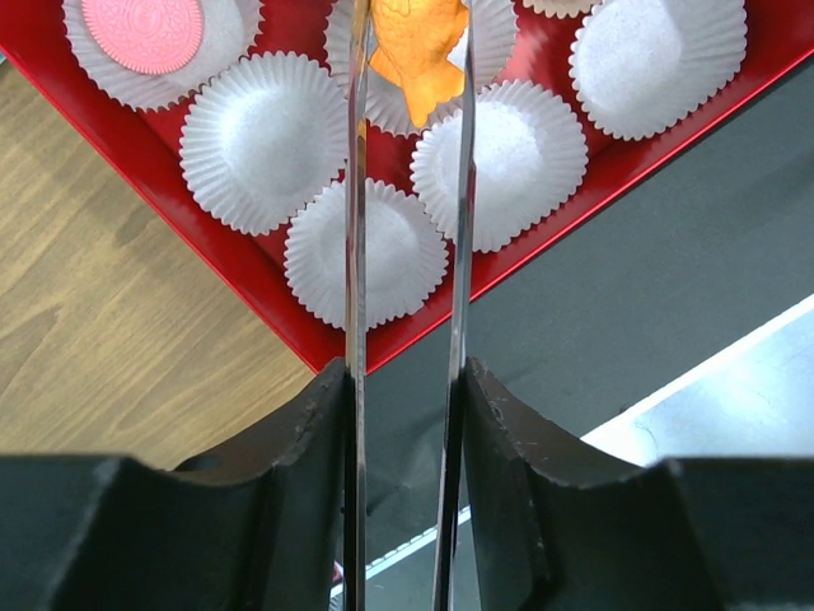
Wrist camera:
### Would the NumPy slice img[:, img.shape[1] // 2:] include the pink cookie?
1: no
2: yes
1

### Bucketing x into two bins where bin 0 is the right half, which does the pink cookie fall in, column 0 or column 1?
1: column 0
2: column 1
2

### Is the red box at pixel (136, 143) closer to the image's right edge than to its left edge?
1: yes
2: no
2

